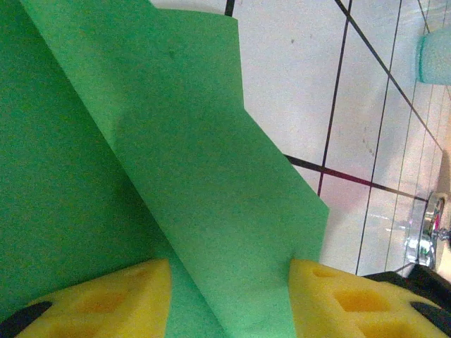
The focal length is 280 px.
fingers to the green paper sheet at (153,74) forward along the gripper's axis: 2 cm.
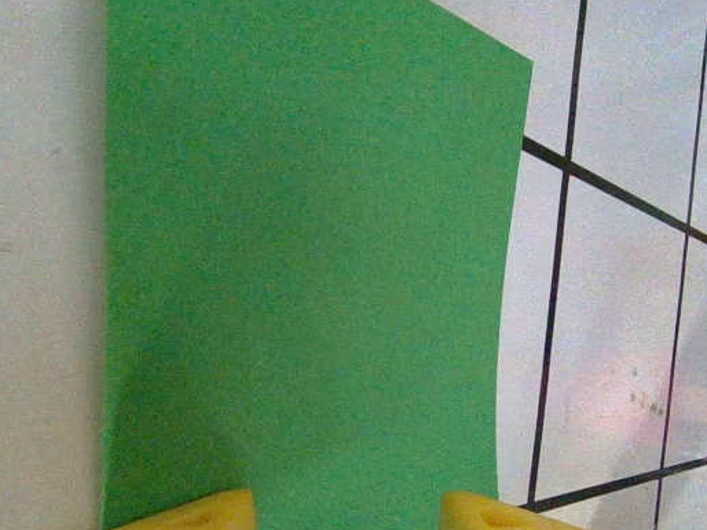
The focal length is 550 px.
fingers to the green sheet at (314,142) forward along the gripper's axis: 3 cm.
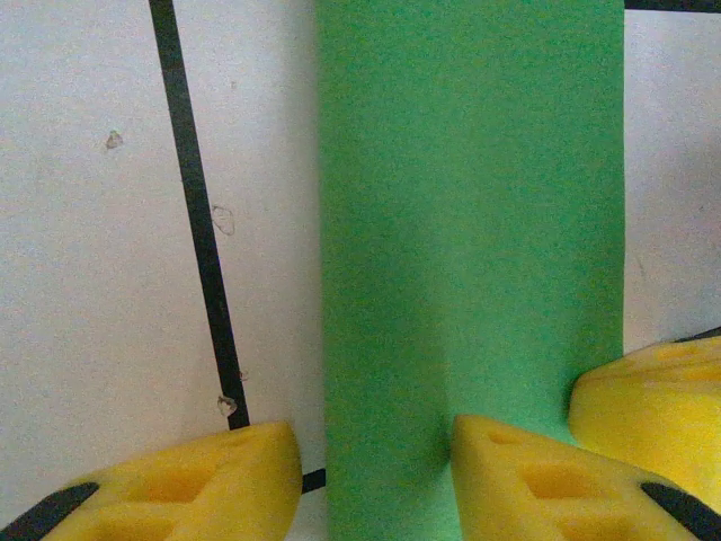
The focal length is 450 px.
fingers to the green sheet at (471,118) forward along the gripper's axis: 3 cm.
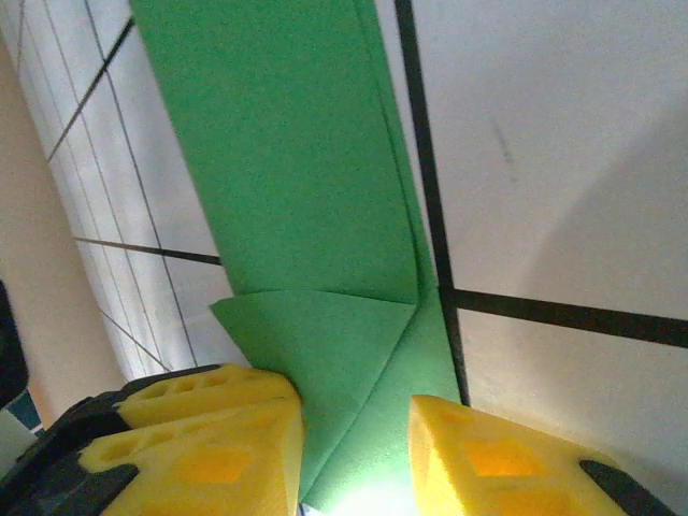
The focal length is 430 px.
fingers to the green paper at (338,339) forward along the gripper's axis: 3 cm.
